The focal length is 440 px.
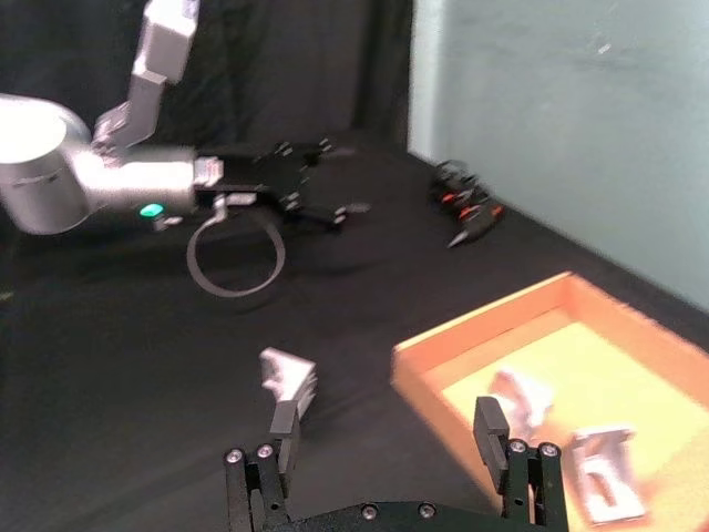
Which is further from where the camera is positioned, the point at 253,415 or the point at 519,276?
the point at 519,276

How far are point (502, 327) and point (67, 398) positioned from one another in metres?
0.358

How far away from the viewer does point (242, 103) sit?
0.841m

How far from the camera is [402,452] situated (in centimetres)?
29.7

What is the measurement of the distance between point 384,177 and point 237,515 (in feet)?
1.984

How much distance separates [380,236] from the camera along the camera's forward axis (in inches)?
21.01

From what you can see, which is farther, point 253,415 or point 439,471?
point 253,415

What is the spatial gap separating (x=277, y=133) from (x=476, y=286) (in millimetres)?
601

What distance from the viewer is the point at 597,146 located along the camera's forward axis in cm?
76.5

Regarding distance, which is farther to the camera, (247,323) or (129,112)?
(247,323)

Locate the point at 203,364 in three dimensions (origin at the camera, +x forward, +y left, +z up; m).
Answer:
(0.357, 0.123, -0.080)

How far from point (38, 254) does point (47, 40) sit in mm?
437

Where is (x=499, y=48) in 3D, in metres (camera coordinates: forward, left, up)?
(0.895, -0.301, 0.452)

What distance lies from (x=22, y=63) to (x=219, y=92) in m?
0.306

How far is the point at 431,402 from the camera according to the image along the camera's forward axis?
0.304m

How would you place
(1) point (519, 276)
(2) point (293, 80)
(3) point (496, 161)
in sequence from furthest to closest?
(3) point (496, 161), (2) point (293, 80), (1) point (519, 276)

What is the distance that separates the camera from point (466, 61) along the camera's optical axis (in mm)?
983

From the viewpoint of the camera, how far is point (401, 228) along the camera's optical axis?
55.1cm

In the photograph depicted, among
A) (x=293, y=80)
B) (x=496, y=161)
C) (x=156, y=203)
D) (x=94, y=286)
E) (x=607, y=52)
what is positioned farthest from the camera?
(x=496, y=161)

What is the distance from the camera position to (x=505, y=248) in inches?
20.46

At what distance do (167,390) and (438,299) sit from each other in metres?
0.258

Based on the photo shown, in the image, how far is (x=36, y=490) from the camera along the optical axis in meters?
0.270

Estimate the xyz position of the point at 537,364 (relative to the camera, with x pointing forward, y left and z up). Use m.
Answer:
(0.367, -0.155, -0.082)
